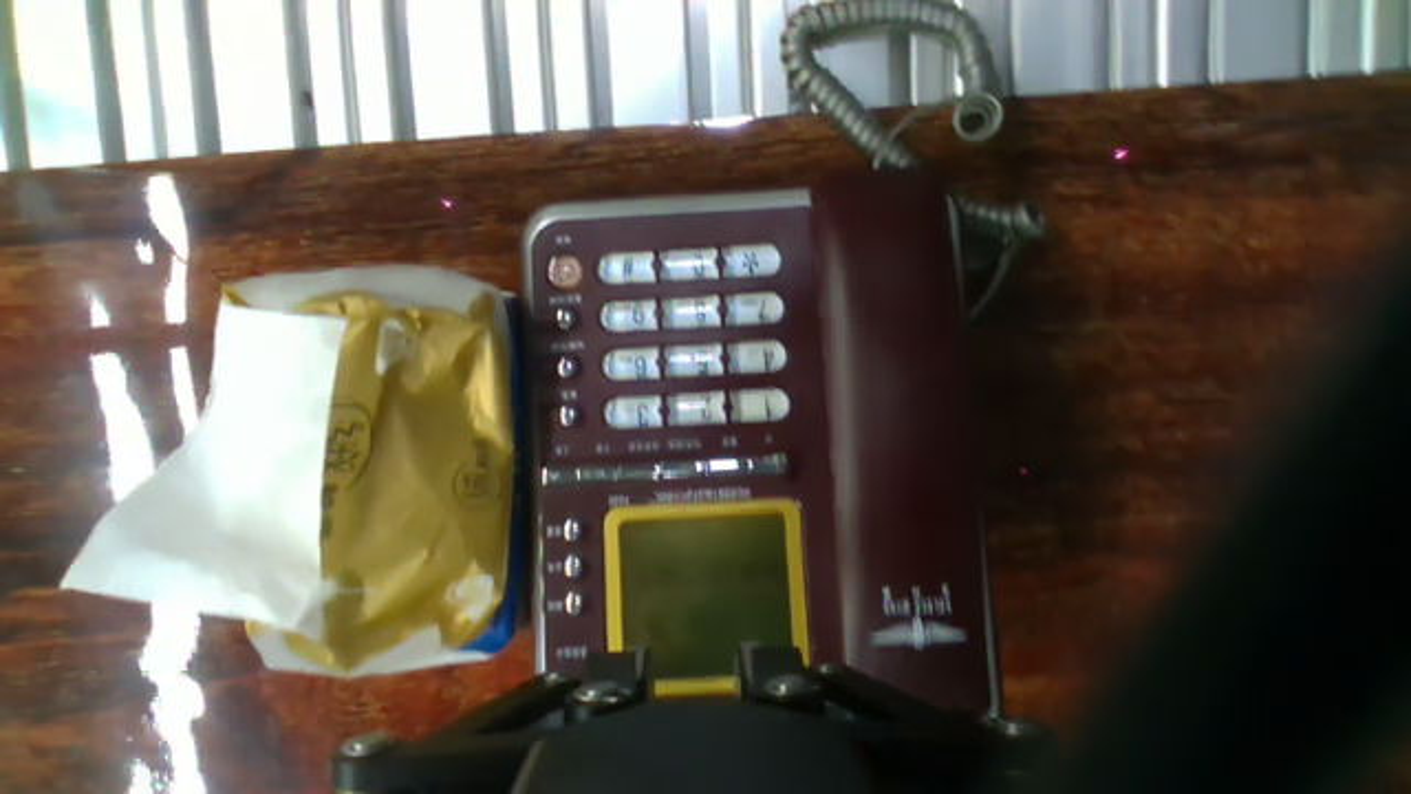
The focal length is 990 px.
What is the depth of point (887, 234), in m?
0.36
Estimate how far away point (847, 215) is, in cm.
36.2
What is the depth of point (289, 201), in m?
0.40
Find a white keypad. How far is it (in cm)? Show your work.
Location: (752, 261)
Endpoints: (724, 261), (779, 261)
Apparent span = 779 - 724 = 55 px
Real span ~ 2.0 cm
Depth = focal length * real span / apparent span = 990 * 2.0 / 55 = 36.0 cm
